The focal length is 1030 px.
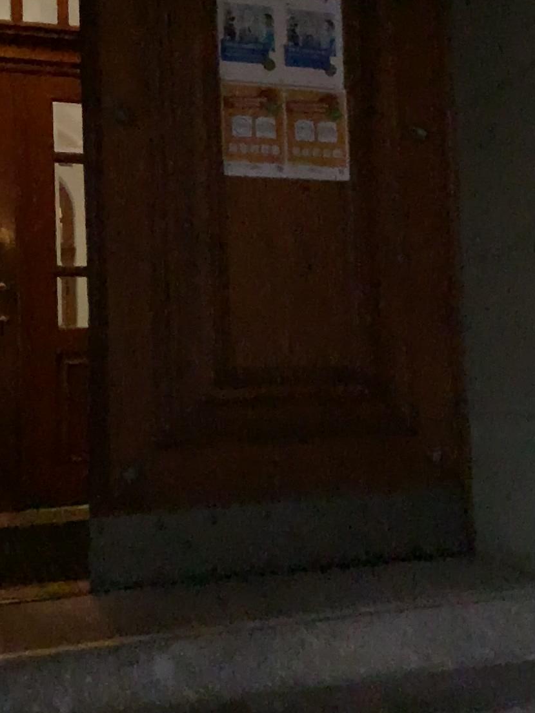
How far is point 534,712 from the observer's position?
2.33m

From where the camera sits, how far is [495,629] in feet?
8.48

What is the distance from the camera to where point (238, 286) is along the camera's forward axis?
319 centimetres

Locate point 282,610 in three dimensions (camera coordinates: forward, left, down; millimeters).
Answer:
(2591, -39, 633)

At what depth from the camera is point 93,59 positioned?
10.3ft

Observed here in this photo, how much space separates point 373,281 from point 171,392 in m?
0.76

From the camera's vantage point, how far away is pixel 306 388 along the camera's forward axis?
323cm

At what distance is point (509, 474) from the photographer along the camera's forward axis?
3114 millimetres

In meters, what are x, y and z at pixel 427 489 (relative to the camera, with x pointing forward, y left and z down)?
(3.34, -0.52, 0.43)

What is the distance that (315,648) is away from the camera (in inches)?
97.6

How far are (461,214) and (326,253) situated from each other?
0.47m

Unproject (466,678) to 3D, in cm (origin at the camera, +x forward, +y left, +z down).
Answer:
(238, -46, 74)

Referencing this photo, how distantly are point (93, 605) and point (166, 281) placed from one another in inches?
37.9

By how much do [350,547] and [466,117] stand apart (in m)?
1.40

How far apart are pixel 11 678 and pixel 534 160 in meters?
1.94

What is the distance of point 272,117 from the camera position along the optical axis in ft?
10.6

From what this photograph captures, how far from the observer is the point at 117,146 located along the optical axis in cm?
313
